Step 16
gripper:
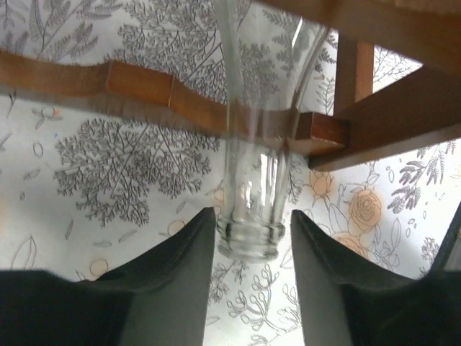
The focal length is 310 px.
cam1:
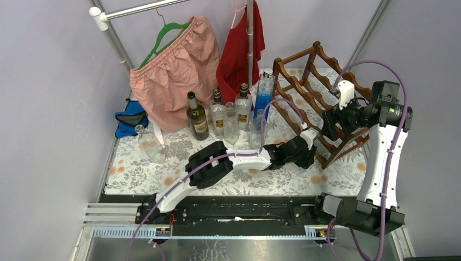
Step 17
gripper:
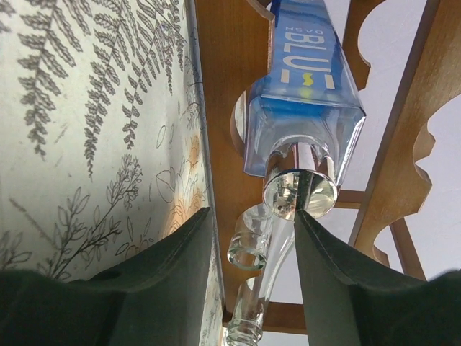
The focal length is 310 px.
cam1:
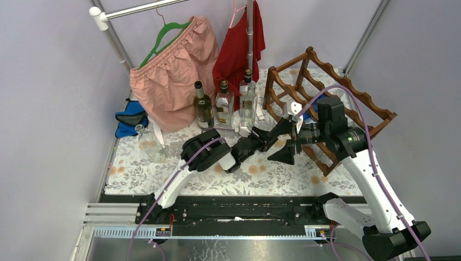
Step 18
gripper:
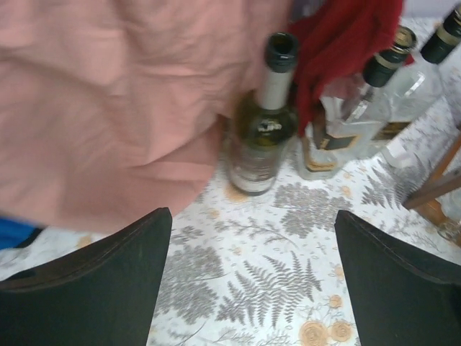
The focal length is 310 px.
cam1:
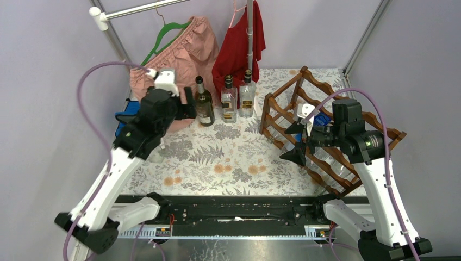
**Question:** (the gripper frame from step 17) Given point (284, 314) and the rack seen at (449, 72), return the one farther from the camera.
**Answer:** point (284, 314)

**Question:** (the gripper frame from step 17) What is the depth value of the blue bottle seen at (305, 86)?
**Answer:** 156 millimeters

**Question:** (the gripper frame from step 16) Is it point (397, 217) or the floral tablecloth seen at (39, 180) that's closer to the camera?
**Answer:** the floral tablecloth seen at (39, 180)

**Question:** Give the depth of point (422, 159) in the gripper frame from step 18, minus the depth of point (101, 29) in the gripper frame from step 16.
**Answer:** 340 millimeters

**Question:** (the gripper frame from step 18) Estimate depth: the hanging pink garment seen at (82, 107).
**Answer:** 250 millimeters

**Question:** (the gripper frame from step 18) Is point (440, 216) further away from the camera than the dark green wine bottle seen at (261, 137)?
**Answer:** yes

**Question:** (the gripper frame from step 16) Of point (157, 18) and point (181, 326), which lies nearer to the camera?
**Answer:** point (181, 326)

